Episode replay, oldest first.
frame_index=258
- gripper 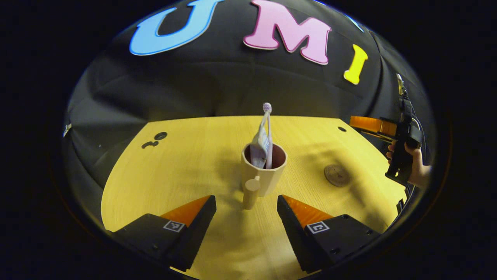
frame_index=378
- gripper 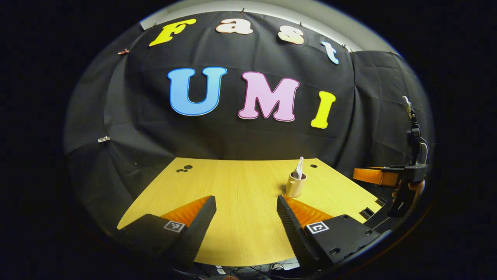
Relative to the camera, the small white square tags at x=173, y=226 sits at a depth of 2.2 in.
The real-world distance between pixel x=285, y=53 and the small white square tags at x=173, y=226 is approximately 31.9 in.
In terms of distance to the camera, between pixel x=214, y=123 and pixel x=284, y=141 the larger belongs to pixel x=284, y=141.
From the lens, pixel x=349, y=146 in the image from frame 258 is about 15.7 in away.
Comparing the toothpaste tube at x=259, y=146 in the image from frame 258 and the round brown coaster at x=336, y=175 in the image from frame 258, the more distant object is the round brown coaster.
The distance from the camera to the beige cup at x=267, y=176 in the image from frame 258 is 7.2 in.
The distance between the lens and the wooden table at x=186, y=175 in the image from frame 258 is 10.2 in.
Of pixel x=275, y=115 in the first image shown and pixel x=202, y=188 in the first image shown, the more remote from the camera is pixel x=275, y=115 in the first image shown.
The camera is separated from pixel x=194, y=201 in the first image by 4.4 in.
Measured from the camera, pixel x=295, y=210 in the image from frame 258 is 3.9 in away.
